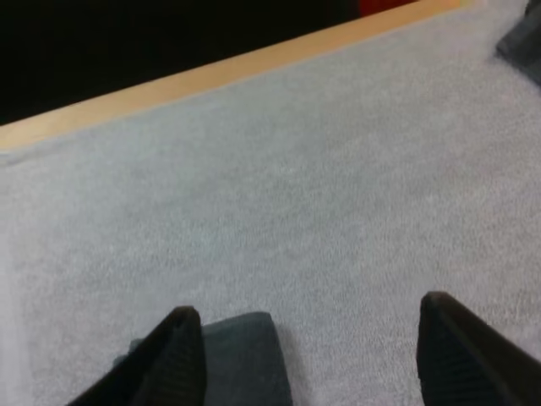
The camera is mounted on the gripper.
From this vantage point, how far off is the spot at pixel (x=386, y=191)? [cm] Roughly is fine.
roughly 48 cm
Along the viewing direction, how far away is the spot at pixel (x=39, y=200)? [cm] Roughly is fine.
roughly 53 cm
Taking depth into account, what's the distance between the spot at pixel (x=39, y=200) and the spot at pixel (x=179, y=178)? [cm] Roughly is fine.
roughly 15 cm
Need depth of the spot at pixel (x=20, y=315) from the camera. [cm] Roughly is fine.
roughly 45 cm
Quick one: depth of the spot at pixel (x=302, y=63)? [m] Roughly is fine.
roughly 0.60 m
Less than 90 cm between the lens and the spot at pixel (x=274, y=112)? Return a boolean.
true
